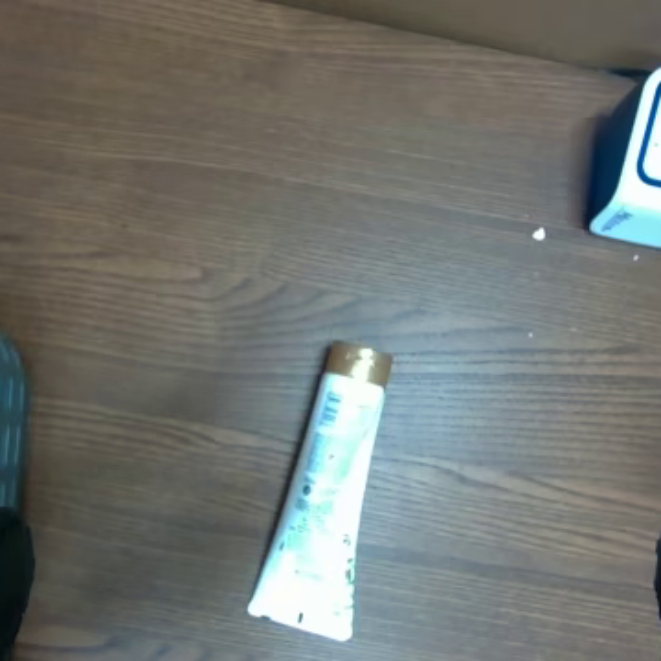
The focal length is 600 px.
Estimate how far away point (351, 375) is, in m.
0.439
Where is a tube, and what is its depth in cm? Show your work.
Pixel: (302, 597)
Opposite edges: (298, 626), (378, 353)
Span in pixels = sqrt((378 - 298)^2 + (626 - 353)^2) = 284 px
Physical span ≈ 20.9 cm
Depth = focal length * physical span / span in pixels = 600 * 20.9 / 284 = 44.2 cm
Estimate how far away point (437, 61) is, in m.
0.538
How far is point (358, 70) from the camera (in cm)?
53.0
